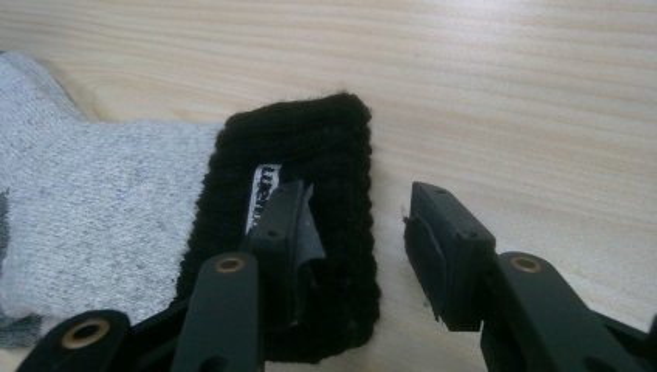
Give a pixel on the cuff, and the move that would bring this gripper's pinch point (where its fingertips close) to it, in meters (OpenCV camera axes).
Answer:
[324, 155], offset (-0.010, -0.016, -0.004)

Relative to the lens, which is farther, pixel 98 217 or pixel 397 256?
pixel 98 217

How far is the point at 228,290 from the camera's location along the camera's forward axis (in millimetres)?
60

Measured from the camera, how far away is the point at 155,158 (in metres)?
0.165

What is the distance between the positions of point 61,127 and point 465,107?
8.55 inches

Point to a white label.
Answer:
(265, 189)

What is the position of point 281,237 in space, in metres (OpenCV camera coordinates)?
(-0.010, 0.011, 0.070)

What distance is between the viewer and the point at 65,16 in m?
0.248

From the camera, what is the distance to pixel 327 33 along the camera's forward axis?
0.183m

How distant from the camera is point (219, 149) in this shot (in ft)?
0.434

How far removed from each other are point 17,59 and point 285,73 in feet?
0.604

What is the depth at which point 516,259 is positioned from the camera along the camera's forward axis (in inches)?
2.74

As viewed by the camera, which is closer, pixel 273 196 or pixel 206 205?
pixel 273 196

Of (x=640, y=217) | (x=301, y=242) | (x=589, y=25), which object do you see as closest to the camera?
(x=301, y=242)

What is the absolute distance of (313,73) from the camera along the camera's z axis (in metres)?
0.175

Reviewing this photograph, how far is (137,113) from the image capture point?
19.3 cm

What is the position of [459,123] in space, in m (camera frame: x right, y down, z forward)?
(0.057, -0.027, 0.147)

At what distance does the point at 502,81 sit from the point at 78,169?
212 mm

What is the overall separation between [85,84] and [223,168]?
0.157 meters
